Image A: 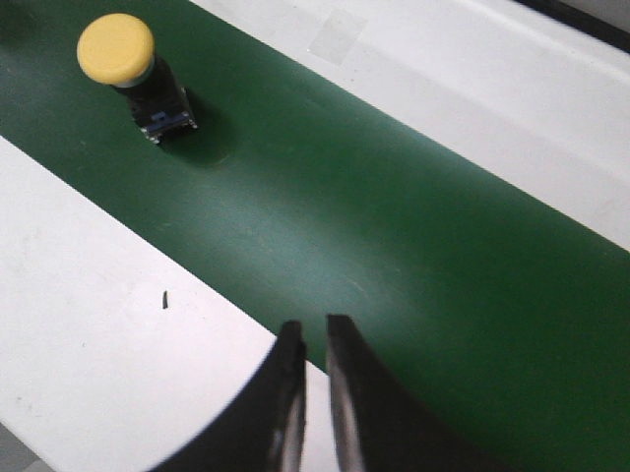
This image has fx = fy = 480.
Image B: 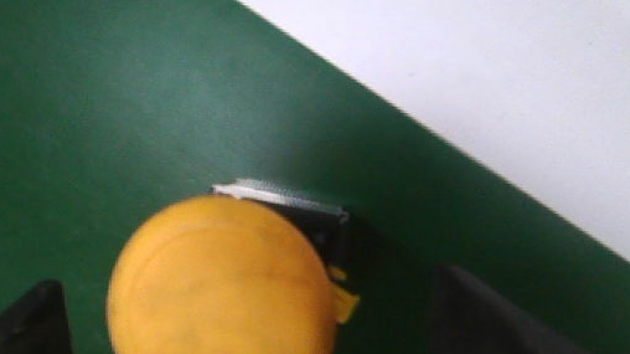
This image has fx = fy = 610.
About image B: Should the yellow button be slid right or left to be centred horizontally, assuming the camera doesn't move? right
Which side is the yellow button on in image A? left
